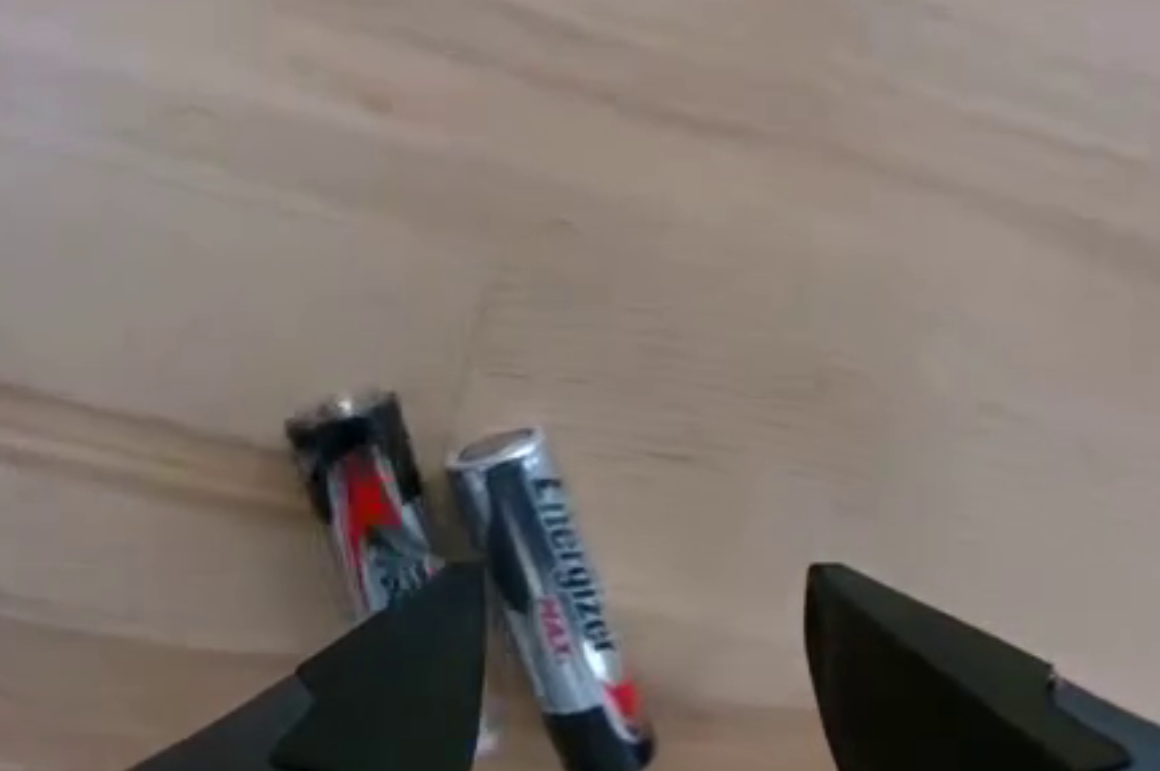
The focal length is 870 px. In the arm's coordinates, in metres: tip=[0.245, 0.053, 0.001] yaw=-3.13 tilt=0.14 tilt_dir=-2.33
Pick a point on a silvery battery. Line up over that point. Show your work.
Silvery battery: pixel (349, 437)
Where the gripper would land: (637, 557)
Gap right in the picture ~ -0.039 m
Gap up in the picture ~ 0.021 m
Picture right, in the arm's axes = (cos(yaw), sin(yaw)) = (cos(-3.13), sin(-3.13)) = (-1.000, -0.012)
Picture up, in the arm's axes = (-sin(yaw), cos(yaw)) = (0.012, -1.000)
Move = gap right * picture right + gap up * picture up = -0.039 * (-1.000, -0.012) + 0.021 * (0.012, -1.000) = (0.039, -0.021) m
New position = tip + move = (0.245, 0.053) + (0.039, -0.021) = (0.284, 0.032) m
Distance to move = sqrt(0.039**2 + (-0.021)**2) = 0.044 m
Lined up before the move (within 0.02 m)? 0.044 >= 0.02, so no
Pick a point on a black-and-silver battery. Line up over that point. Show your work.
Black-and-silver battery: pixel (510, 491)
Where the gripper would land: (637, 557)
Gap right in the picture ~ -0.019 m
Gap up in the picture ~ 0.014 m
Picture right, in the arm's axes = (cos(yaw), sin(yaw)) = (cos(-3.13), sin(-3.13)) = (-1.000, -0.012)
Picture up, in the arm's axes = (-sin(yaw), cos(yaw)) = (0.012, -1.000)
Move = gap right * picture right + gap up * picture up = -0.019 * (-1.000, -0.012) + 0.014 * (0.012, -1.000) = (0.019, -0.014) m
New position = tip + move = (0.245, 0.053) + (0.019, -0.014) = (0.264, 0.039) m
Distance to move = sqrt(0.019**2 + (-0.014)**2) = 0.024 m
Lined up before the move (within 0.02 m)? 0.024 >= 0.02, so no
